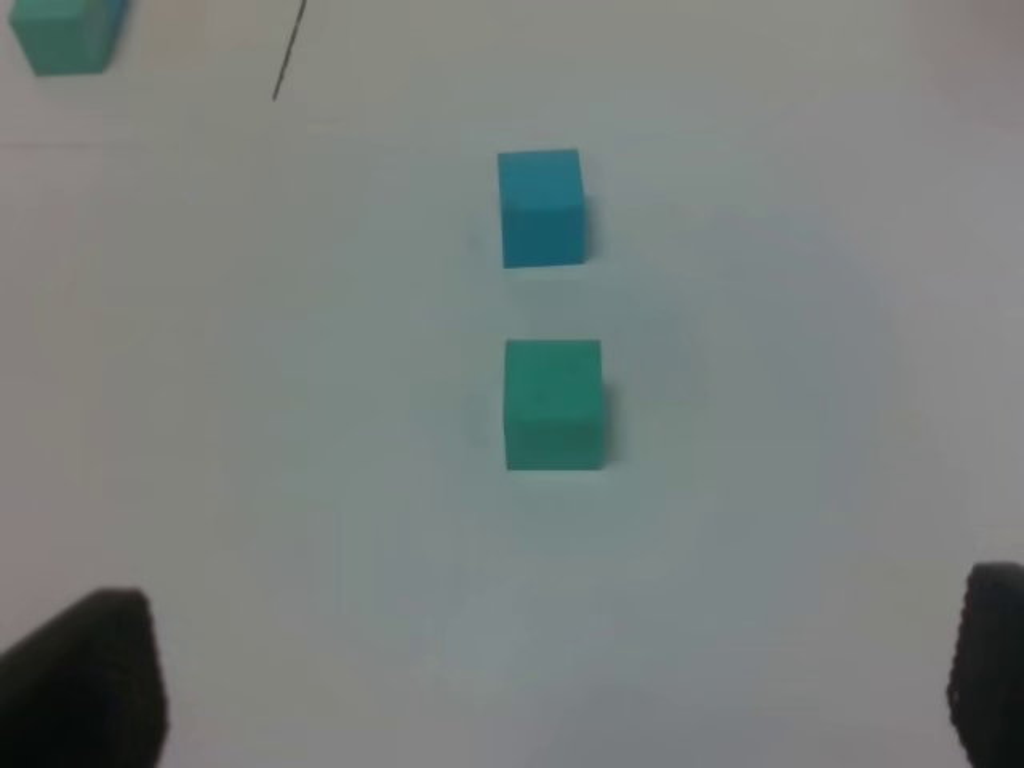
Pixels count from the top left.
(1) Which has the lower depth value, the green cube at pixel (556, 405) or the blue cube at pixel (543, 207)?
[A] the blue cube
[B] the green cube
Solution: B
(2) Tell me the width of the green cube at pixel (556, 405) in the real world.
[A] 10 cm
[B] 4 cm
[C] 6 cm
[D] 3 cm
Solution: B
